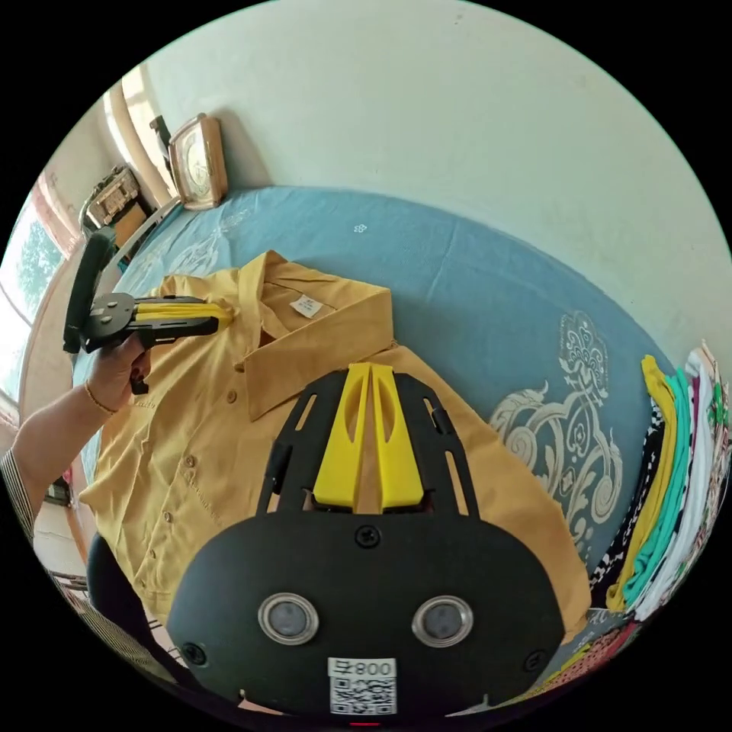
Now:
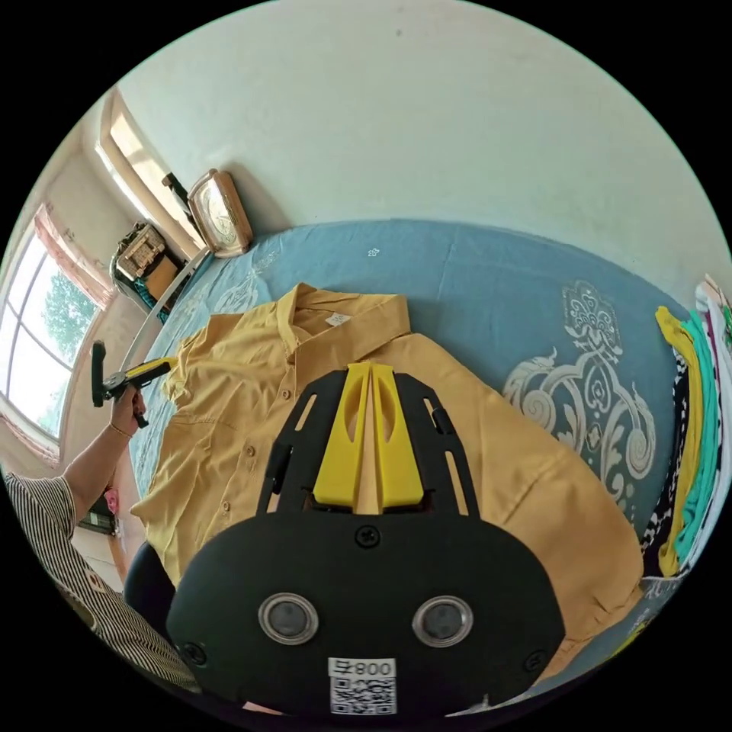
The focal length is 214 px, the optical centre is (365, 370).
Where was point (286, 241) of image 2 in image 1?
[262, 199]
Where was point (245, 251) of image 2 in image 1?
[216, 205]
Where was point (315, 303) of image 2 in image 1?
[282, 279]
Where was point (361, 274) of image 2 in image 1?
[341, 252]
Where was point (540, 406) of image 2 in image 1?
[523, 444]
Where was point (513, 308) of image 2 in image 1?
[510, 327]
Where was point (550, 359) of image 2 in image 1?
[541, 394]
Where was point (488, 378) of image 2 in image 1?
[475, 406]
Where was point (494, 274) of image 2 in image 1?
[494, 284]
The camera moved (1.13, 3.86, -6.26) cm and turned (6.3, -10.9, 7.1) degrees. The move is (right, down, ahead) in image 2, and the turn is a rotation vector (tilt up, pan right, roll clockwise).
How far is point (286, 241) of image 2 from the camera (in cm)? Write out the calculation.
Same point in image 1: (262, 199)
Lens distortion: too large to triangulate
Depth by eye ≈ 71.5 cm
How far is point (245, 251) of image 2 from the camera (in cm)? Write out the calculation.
Same point in image 1: (216, 205)
Lens distortion: too large to triangulate
Depth by eye ≈ 83.7 cm
